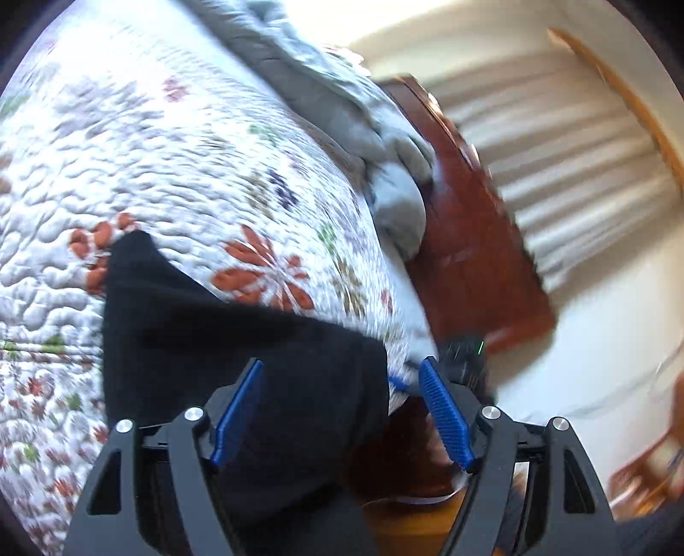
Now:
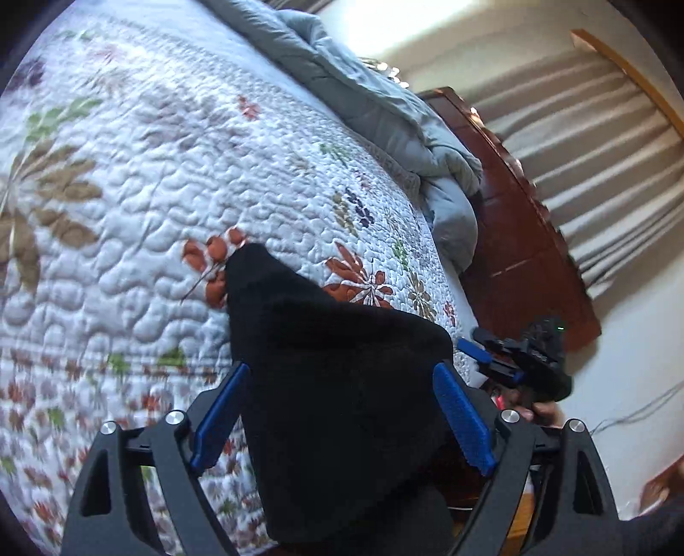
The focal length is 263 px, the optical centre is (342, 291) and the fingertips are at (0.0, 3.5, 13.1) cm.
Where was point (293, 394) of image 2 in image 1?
[157, 385]
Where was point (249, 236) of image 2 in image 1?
[138, 220]
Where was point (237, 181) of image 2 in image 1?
[138, 165]
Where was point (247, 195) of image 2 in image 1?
[145, 178]
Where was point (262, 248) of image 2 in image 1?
[147, 234]
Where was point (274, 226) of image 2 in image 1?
[168, 209]
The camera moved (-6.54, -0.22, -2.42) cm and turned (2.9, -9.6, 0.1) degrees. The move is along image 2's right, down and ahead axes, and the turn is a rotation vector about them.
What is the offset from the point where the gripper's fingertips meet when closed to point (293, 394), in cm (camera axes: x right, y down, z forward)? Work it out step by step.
Match in image 1: (157, 385)
Lens distortion: too large to triangulate
Depth ≈ 17.9 cm
Right of the camera ≈ -3.5 cm
Down from the camera ≈ 7.5 cm
From the fingertips = (right, down, depth) - fingertips = (-3.5, 7.5, 17.9) - (0.0, 3.5, 13.1) = (-3.5, 4.0, 4.8) cm
Would the fingertips close on that exact spot? no
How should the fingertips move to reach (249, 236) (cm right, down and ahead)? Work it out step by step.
Match in image 1: (138, 220)
Lens distortion: too large to triangulate
Depth ≈ 23.5 cm
Right of the camera ≈ -8.8 cm
Down from the camera ≈ -5.2 cm
From the fingertips = (right, down, depth) - fingertips = (-8.8, -5.2, 23.5) - (0.0, 3.5, 13.1) = (-8.8, -8.7, 10.4) cm
Would the fingertips close on that exact spot? no
